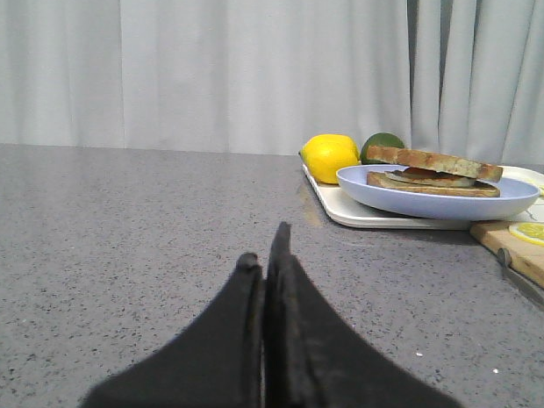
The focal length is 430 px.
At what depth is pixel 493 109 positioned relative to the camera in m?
0.793

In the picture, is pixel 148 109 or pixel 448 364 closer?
pixel 448 364

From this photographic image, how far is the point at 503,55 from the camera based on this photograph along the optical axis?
76.0 centimetres

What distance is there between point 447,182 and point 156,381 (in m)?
0.486

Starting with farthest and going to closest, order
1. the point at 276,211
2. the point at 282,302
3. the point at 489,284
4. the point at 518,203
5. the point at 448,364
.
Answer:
the point at 276,211 > the point at 518,203 > the point at 489,284 > the point at 448,364 > the point at 282,302

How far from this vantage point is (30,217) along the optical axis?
45.9cm

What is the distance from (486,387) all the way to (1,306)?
0.314 metres

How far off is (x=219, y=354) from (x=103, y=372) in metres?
0.208

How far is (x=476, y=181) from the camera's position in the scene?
1.760 ft

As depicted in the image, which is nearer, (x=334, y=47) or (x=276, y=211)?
(x=276, y=211)

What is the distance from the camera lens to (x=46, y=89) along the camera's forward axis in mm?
737

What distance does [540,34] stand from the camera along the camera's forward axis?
2.466 ft

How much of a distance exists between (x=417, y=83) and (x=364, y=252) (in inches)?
18.66

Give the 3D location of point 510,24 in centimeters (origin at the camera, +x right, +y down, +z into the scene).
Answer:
(41.3, -31.2, 74.0)

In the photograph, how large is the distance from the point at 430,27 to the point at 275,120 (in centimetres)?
30.7

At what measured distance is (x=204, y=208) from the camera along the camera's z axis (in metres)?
0.508

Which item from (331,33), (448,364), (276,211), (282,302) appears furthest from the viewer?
(331,33)

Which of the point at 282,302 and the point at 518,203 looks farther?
the point at 518,203

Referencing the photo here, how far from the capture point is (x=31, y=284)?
1.088ft

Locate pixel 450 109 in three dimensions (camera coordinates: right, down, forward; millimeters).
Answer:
(327, -174, 785)

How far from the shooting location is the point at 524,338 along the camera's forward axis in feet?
0.960

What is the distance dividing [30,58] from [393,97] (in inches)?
24.66

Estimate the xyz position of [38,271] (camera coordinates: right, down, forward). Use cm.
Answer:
(-18.8, 5.4, 35.1)
